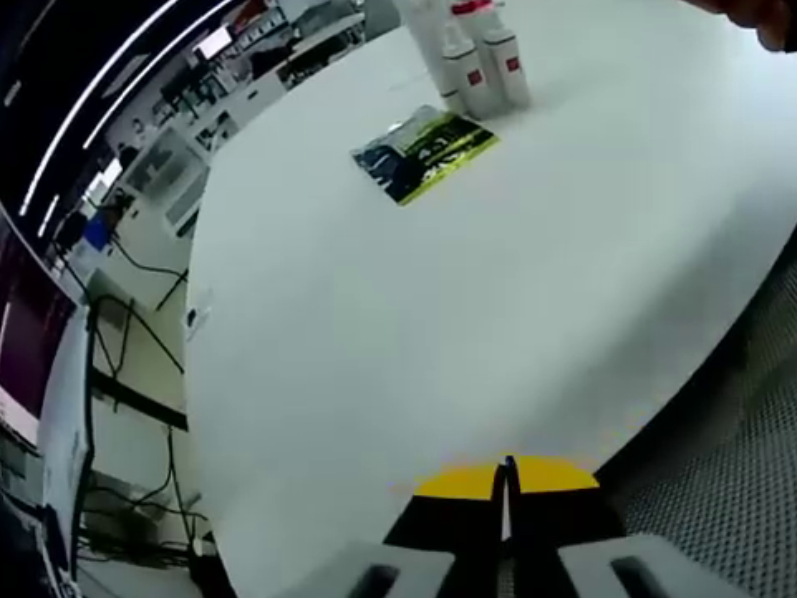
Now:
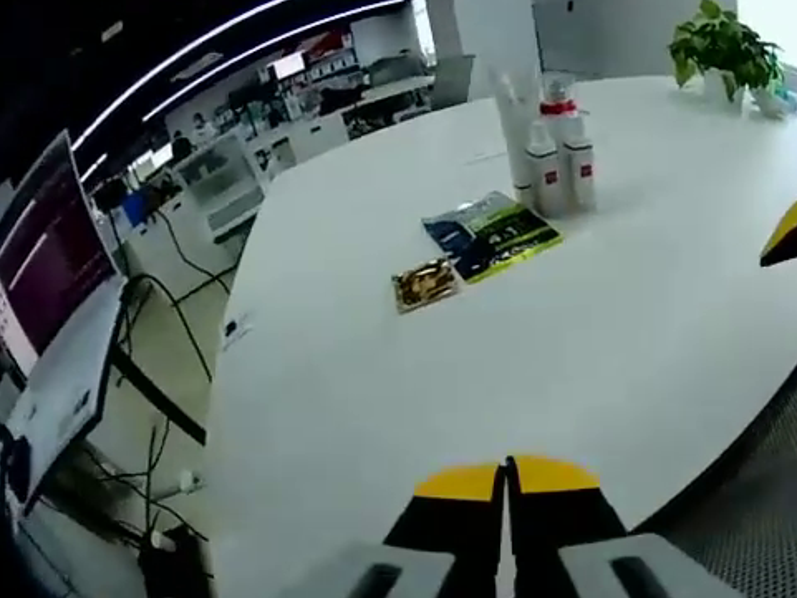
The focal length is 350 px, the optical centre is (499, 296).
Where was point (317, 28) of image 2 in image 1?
[236, 0]
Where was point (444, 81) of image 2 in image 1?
[372, 15]
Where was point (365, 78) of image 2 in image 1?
[295, 32]
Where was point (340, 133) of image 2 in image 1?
[277, 90]
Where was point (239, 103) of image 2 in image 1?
[174, 94]
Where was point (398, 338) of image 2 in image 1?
[347, 279]
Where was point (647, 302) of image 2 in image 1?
[597, 190]
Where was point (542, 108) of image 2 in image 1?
[453, 9]
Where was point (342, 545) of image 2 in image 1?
[322, 511]
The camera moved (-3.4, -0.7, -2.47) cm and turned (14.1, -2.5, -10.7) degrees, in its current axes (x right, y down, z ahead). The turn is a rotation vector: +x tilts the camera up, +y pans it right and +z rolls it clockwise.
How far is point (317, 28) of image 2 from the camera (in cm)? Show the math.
Match in image 1: (236, 0)
Lens distortion: too large to triangulate
Estimated depth ≈ 346.8 cm
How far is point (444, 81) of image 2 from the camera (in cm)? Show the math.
Match in image 1: (372, 15)
Lens distortion: too large to triangulate
Estimated depth ≈ 190.0 cm
